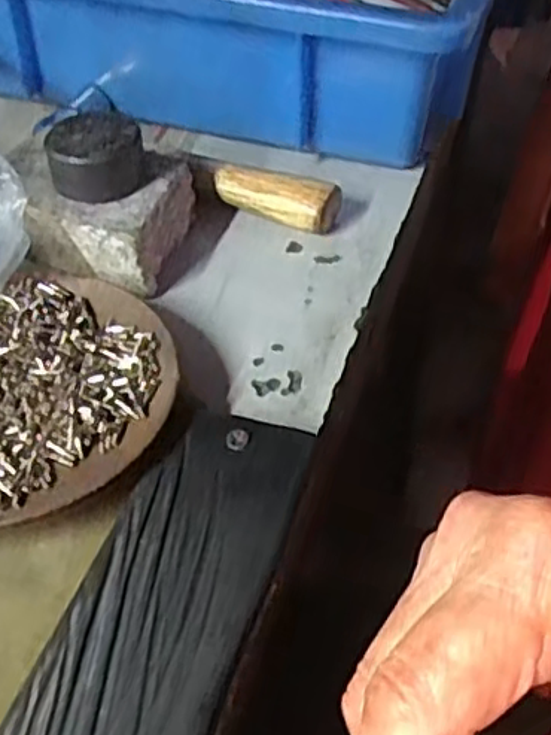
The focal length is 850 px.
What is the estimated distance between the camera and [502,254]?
1.268 metres

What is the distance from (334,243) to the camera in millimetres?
366

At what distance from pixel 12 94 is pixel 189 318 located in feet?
0.664

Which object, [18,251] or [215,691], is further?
[18,251]

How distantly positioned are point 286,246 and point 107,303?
3.49 inches

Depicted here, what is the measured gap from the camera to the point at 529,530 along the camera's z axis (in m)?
0.165

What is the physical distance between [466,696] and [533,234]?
1.186 metres

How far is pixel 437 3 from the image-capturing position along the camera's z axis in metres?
0.439

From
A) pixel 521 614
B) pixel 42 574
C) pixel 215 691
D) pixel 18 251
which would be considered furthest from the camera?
pixel 18 251

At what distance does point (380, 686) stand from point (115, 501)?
12.5 cm

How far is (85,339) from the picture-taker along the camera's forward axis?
30.1 centimetres

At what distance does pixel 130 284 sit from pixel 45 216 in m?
0.043

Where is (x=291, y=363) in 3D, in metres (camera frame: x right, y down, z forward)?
(0.005, -0.001, 0.315)

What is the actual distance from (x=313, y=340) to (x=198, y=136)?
0.159 m

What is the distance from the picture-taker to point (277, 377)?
0.309 m

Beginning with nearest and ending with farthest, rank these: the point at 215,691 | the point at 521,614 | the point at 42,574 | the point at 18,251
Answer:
the point at 521,614
the point at 215,691
the point at 42,574
the point at 18,251

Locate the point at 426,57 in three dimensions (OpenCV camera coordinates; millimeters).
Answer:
(60, -124, 348)

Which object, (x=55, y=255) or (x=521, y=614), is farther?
(x=55, y=255)

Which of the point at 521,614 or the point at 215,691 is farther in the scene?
the point at 215,691

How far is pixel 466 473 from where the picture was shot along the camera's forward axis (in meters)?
1.122

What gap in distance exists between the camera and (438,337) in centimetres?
120.3

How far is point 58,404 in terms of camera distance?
0.903 ft

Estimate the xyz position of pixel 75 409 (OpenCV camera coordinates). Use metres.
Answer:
(-0.066, 0.014, 0.275)
